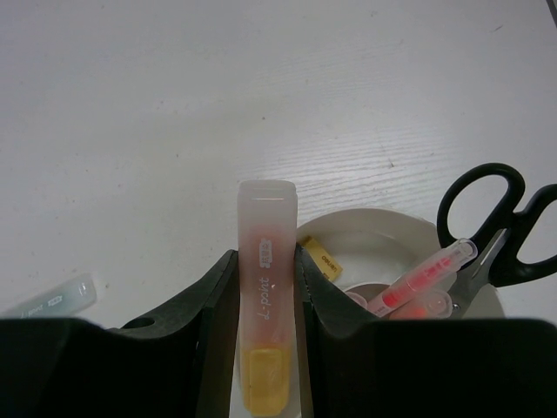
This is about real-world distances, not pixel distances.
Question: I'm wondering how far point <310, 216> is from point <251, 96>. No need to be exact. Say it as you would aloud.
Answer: Thirteen centimetres.

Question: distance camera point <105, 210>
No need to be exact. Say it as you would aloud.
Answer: Thirty-one centimetres.

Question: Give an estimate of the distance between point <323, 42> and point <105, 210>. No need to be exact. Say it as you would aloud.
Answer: Twenty-six centimetres.

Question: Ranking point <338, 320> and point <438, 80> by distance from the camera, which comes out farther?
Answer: Point <438, 80>.

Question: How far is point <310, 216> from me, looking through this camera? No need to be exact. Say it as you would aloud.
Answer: Thirty centimetres.

